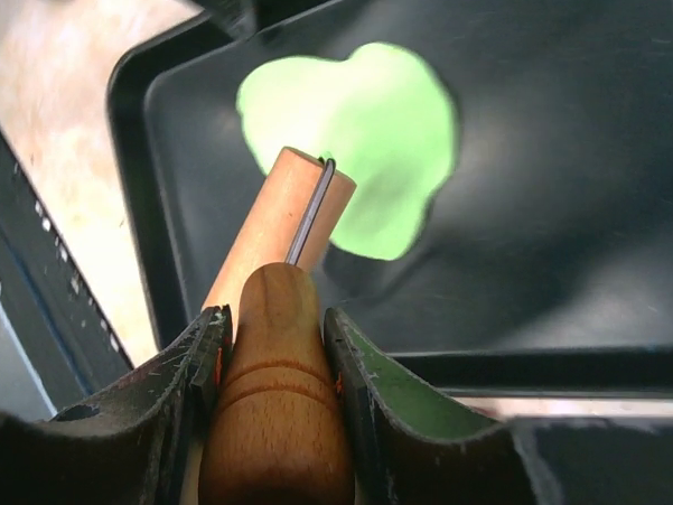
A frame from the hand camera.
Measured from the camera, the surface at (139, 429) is 6 centimeters away.
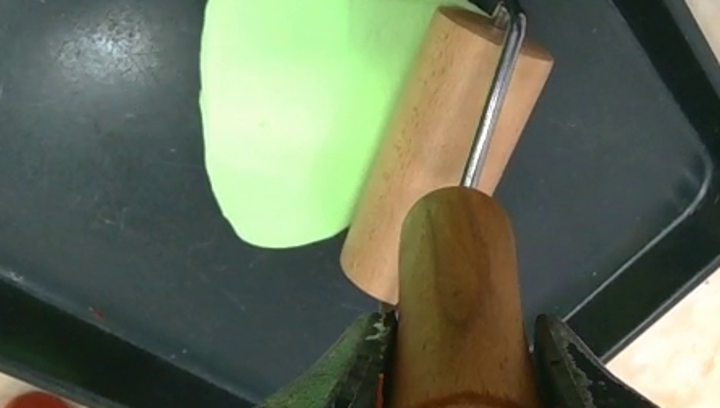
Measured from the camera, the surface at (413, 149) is 22 centimeters away.
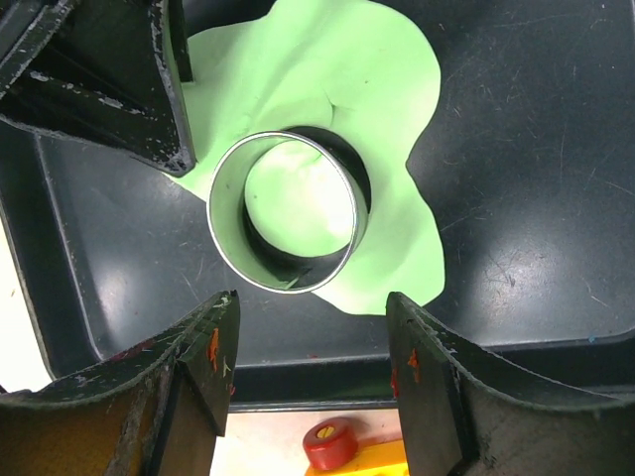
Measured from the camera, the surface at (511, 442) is 5 centimeters away.
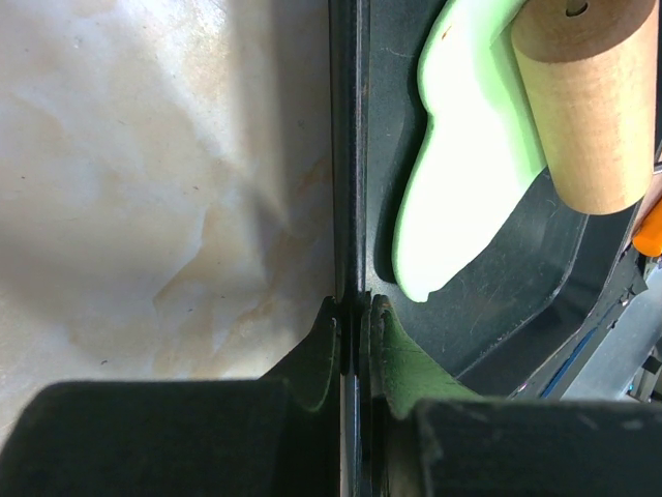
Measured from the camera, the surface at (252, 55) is 10 centimeters away.
